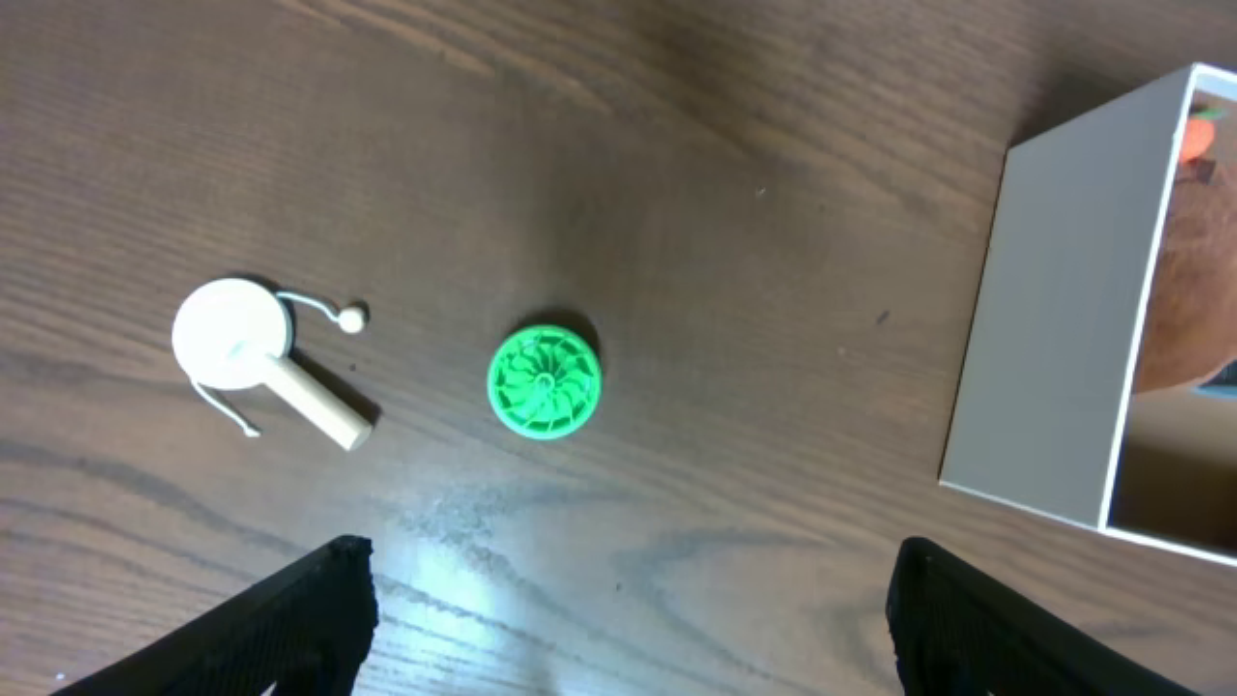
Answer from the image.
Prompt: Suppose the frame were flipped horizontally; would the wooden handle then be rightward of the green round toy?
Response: yes

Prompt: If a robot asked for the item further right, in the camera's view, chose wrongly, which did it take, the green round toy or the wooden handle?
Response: the wooden handle

